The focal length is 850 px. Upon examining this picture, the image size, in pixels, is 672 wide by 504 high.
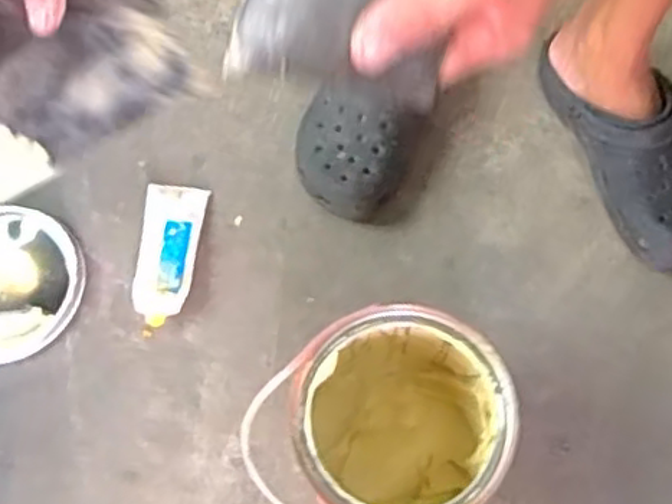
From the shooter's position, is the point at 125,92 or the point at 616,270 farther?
the point at 616,270

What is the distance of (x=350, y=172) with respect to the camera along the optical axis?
2.592ft

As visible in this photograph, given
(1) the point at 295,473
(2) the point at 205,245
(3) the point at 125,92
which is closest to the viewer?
(3) the point at 125,92

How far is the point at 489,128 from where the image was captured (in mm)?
857

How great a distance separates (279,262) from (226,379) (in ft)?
0.391

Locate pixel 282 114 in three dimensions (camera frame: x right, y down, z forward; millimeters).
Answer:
(-53, -141, 870)

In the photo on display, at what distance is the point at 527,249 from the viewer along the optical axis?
79.3cm

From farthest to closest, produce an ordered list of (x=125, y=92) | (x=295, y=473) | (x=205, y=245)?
(x=205, y=245) > (x=295, y=473) > (x=125, y=92)

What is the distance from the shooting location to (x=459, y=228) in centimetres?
80.0

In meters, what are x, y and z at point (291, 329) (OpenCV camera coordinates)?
(-0.040, 0.070, 0.781)

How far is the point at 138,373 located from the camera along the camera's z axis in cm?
77.3

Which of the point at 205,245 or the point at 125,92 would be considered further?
the point at 205,245

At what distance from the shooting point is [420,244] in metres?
0.795

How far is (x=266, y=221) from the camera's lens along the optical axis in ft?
2.709

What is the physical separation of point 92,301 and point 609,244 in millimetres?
489

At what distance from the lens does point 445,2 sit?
31.3cm

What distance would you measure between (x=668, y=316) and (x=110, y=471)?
0.524 metres

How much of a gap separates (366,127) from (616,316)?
0.295 meters

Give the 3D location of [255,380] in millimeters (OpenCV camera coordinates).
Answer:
(-71, 115, 767)

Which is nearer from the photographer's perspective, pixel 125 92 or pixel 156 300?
pixel 125 92

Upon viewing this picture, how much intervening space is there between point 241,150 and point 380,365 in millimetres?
270

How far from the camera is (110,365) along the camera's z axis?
777 millimetres

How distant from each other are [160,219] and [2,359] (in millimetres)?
187
